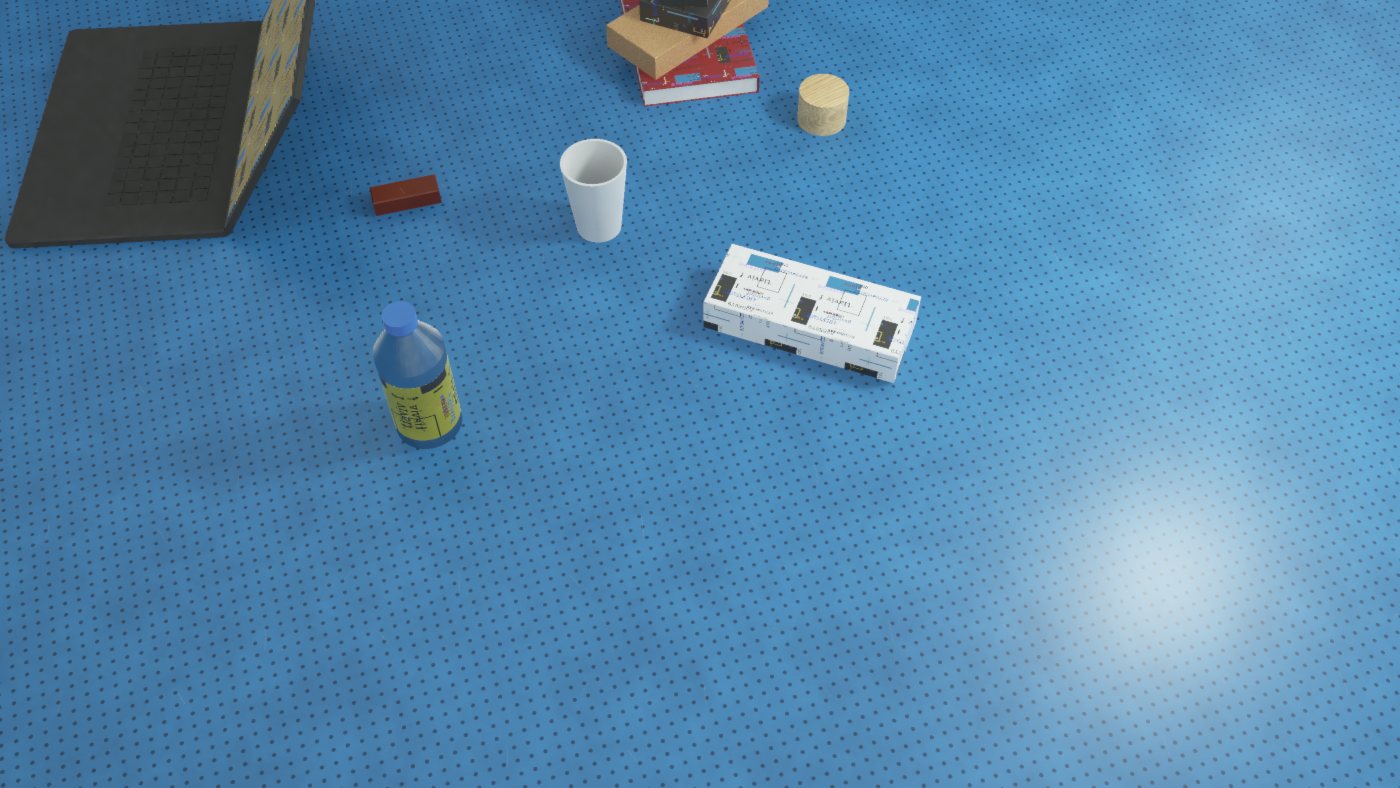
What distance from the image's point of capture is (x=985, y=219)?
1492 millimetres

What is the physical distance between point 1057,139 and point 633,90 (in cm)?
50.3

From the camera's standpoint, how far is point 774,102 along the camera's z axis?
160.4cm

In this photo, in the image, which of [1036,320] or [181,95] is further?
[181,95]

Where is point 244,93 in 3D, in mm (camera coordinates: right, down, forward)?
(-540, -356, 1596)

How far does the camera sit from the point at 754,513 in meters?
1.27

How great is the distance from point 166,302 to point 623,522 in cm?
56.0

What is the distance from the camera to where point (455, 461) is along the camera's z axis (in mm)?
1305

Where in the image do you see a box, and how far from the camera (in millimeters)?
(811, 312), 1359 millimeters

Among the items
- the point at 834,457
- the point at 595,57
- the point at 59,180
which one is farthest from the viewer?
the point at 595,57

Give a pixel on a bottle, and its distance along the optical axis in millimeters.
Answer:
(416, 378), 1223 millimeters

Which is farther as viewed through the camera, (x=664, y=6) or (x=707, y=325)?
(x=664, y=6)

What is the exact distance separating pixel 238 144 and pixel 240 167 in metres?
0.07

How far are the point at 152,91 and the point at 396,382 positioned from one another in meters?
0.63

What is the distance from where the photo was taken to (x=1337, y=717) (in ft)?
3.78

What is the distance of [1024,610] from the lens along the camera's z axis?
3.975 ft

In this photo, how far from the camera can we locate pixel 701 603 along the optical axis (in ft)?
3.99

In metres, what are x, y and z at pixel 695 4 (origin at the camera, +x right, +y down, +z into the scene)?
(-0.005, -0.453, 1.567)

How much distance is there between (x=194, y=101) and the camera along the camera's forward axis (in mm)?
1587
